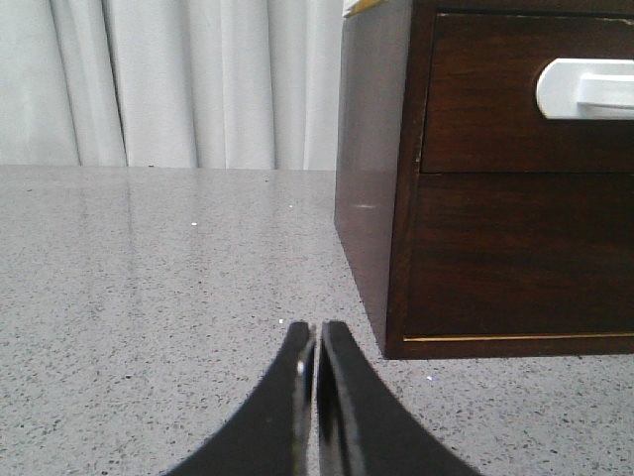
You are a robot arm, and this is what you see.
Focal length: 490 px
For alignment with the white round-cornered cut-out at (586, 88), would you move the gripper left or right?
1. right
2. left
1.
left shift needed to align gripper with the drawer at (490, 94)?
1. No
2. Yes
1.
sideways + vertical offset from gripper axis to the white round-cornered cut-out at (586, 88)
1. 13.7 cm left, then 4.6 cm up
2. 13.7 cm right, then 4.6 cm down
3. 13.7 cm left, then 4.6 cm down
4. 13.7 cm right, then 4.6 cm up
4.
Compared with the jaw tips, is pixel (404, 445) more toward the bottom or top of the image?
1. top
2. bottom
2.
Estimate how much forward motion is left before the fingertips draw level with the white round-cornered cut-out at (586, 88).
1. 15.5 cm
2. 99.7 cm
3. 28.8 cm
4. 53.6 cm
1.
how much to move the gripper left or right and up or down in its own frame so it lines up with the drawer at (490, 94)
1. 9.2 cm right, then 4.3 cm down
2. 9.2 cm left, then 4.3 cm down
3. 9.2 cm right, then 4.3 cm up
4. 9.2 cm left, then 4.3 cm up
3.
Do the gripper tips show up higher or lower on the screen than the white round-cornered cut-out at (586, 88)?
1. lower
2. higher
1.
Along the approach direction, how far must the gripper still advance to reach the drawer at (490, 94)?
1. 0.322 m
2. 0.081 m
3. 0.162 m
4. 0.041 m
3.
